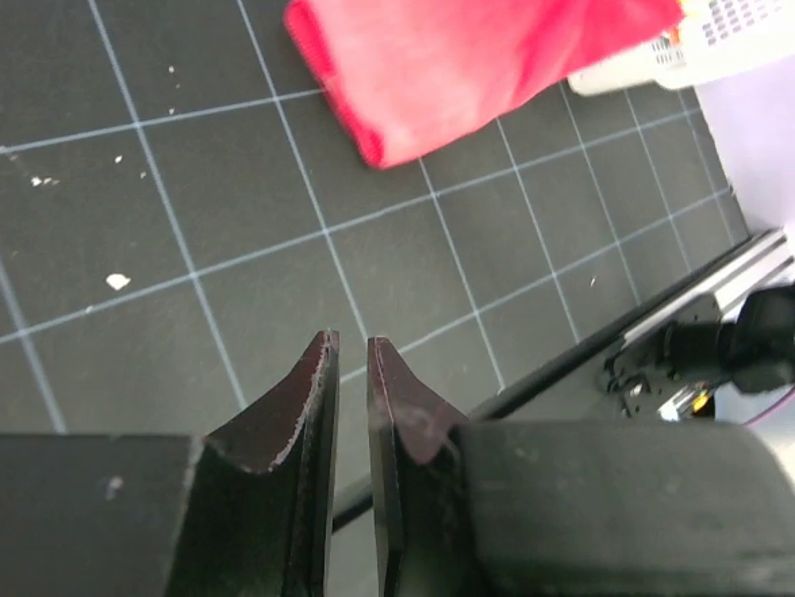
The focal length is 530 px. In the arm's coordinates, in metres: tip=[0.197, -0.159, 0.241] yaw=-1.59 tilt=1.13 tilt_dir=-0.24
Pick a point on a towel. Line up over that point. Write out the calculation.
Towel: at (426, 42)
Going straight down, the gripper lands at: (202, 366)
Gap right in the picture ≈ 0.156 m
Gap up in the picture ≈ 0.264 m
Picture right, in the arm's axes = (cos(yaw), sin(yaw)) = (cos(-1.59), sin(-1.59)) = (-0.019, -1.000)
Picture up, in the arm's axes = (-sin(yaw), cos(yaw)) = (1.000, -0.019)
Move = gap right × picture right + gap up × picture up = 0.156 × (-0.019, -1.000) + 0.264 × (1.000, -0.019) = (0.261, -0.161) m
Goal = tip + move = (0.197, -0.159) + (0.261, -0.161) = (0.458, -0.320) m
Length of the move = √(0.261² + (-0.161)²) = 0.307 m
Already lined up (within 0.02 m)? 0.307 ≥ 0.02, so no
